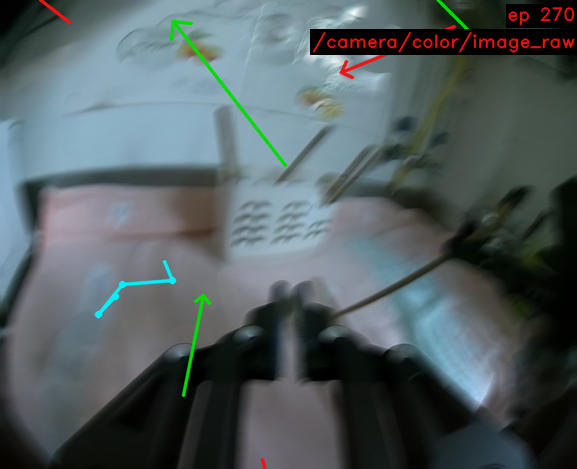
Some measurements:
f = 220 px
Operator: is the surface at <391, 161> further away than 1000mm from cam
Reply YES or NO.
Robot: NO
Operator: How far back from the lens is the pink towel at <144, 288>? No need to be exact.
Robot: 251mm
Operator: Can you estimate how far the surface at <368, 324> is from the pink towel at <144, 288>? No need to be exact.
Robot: 327mm
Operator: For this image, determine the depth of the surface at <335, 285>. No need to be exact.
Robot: 359mm
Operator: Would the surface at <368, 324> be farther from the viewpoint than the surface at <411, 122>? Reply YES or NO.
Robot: NO
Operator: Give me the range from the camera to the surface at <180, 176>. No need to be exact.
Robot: 338mm
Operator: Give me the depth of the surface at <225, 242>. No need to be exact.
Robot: 310mm
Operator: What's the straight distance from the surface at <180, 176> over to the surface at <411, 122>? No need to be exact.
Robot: 521mm
